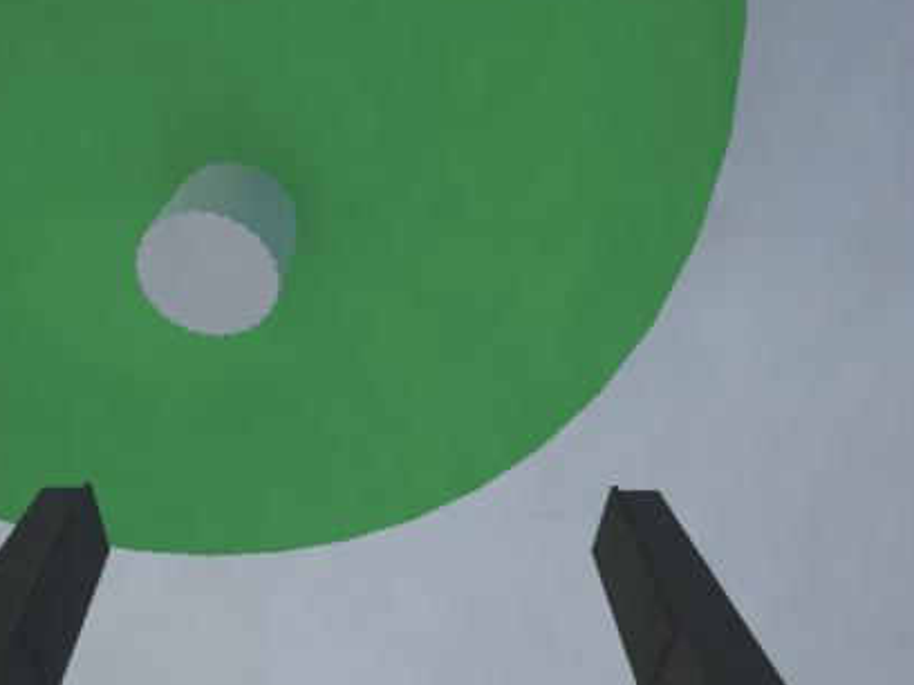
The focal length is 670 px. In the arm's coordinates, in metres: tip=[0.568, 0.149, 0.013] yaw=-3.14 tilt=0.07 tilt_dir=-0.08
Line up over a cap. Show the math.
Cap: pixel (218, 249)
Spot straight below the gripper: (373, 298)
Error right in the image ~ -0.032 m
Error up in the image ~ 0.028 m
Image right, in the arm's axes = (cos(yaw), sin(yaw)) = (cos(-3.14), sin(-3.14)) = (-1.000, -0.002)
Image up, in the arm's axes = (-sin(yaw), cos(yaw)) = (0.002, -1.000)
Move = error right * image right + error up * image up = -0.032 * (-1.000, -0.002) + 0.028 * (0.002, -1.000) = (0.032, -0.028) m
New position = tip + move = (0.568, 0.149) + (0.032, -0.028) = (0.600, 0.121) m
Distance to move = sqrt(0.032**2 + (-0.028)**2) = 0.043 m
Lined up already (within 0.02 m)? 0.043 >= 0.02, so no
